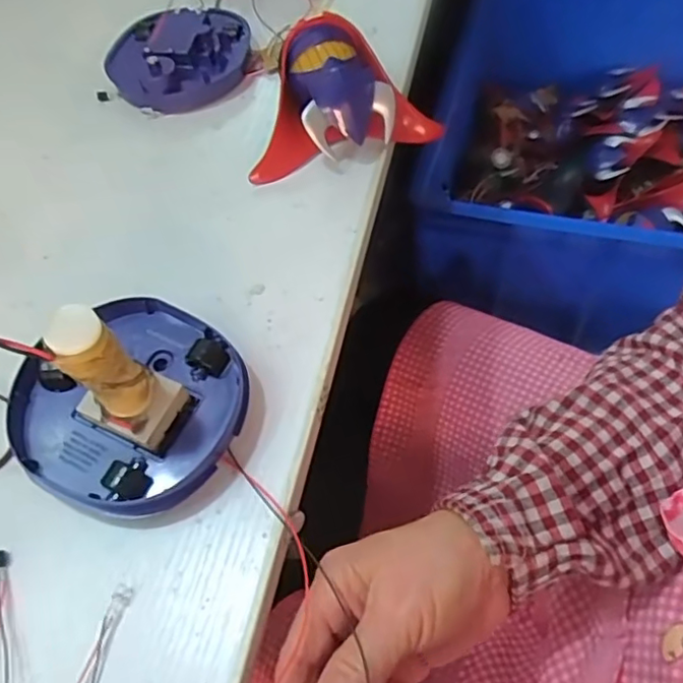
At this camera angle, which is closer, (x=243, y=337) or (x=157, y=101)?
(x=243, y=337)

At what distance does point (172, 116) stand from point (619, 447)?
1.216 feet

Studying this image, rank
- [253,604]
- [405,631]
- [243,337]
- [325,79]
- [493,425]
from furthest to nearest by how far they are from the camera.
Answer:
[493,425] > [325,79] > [243,337] > [253,604] > [405,631]

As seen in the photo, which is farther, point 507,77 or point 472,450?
point 507,77

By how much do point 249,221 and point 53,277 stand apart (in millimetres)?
124

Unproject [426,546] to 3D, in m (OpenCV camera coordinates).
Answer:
(0.038, 0.091, 0.272)

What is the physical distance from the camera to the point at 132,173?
1.419 ft

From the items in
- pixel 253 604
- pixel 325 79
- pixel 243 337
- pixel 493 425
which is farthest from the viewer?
pixel 493 425

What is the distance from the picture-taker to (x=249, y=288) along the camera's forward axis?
36.5 cm

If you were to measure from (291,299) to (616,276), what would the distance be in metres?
0.401

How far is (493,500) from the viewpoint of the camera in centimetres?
28.1

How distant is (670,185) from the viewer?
2.249ft

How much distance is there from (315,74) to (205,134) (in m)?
0.097

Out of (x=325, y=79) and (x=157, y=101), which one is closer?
(x=325, y=79)

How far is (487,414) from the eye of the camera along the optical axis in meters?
0.499

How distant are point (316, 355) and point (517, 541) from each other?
0.460 ft

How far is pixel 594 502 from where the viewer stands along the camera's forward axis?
0.298 metres

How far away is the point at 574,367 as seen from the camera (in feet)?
1.613

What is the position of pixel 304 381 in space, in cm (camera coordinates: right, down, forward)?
(-2.0, 2.2, 33.2)

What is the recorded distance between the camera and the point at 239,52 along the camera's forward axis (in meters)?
0.464

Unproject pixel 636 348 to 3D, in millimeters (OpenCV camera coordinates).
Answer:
(170, 4, 348)

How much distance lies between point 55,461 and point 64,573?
51mm

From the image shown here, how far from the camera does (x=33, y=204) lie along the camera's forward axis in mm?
421
